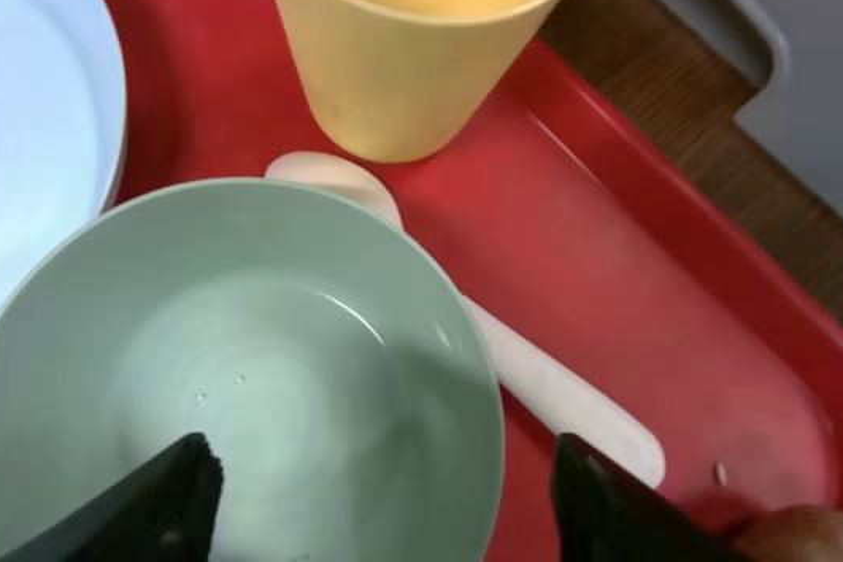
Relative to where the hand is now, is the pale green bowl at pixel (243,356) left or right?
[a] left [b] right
[a] left
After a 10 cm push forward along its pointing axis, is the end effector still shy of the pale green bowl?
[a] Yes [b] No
[b] No
